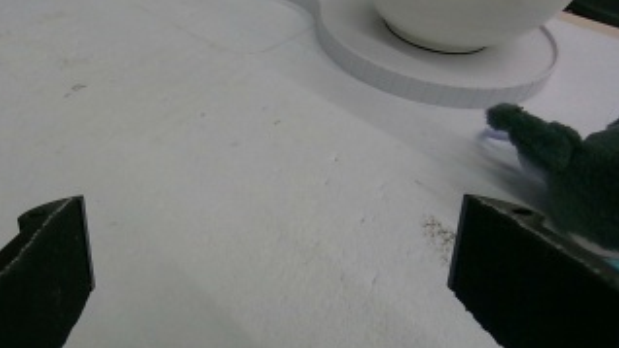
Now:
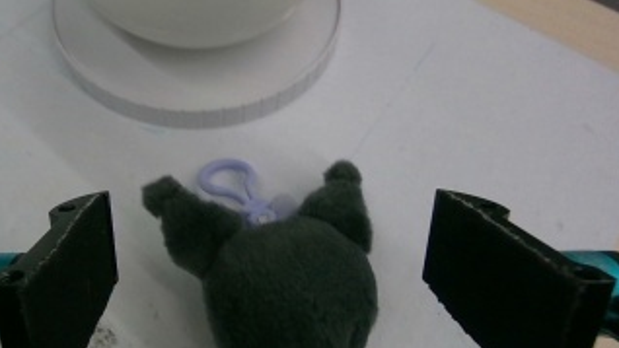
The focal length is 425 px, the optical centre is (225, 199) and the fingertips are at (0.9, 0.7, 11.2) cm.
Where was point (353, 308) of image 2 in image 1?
out of view
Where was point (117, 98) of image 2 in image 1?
[400, 75]
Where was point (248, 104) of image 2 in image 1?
[511, 86]
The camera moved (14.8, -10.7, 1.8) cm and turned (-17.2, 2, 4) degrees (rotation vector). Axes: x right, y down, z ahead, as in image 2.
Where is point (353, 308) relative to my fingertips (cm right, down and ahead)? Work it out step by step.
Match in image 1: out of view, so can't triangulate
Depth by eye ≈ 14.0 cm
Right of the camera = (x - centre x) * depth / focal length = (353 - 225) * 14.0 / 425 = 4.2 cm
Down from the camera = (y - centre y) * depth / focal length = (308 - 199) * 14.0 / 425 = 3.6 cm
From the fingertips = (right, down, depth) - fingertips = (4.2, 3.6, 14.0) - (0.9, 0.7, 11.2) = (3.3, 2.9, 2.8) cm
Between the fingers? no
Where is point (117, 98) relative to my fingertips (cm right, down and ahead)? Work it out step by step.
Match in image 1: (400, 75)
Lens distortion: small
With the camera's turn undone = (400, 75) rotated by (17.2, -2, -4) degrees = (393, -93)
Parallax in x = 393 - 117 = 276 px
Pixels from centre = 393 - 225 = 168 px
Depth = (focal length * move right - pixels from centre * move ahead) / parallax = (425 * 14.8 - 168 * 1.8) / 276 = (6290 - 302.4) / 276 = 5987.6 / 276 = 21.7 cm
Right of the camera = (x - centre x) * depth / focal length = (117 - 225) * 21.7 / 425 = -5.5 cm
Down from the camera = (y - centre y) * depth / focal length = (98 - 199) * 21.7 / 425 = -5.2 cm
From the fingertips = (right, down, depth) - fingertips = (-5.5, -5.2, 21.7) - (0.9, 0.7, 11.2) = (-6.4, -5.9, 10.5) cm
Between the fingers? no
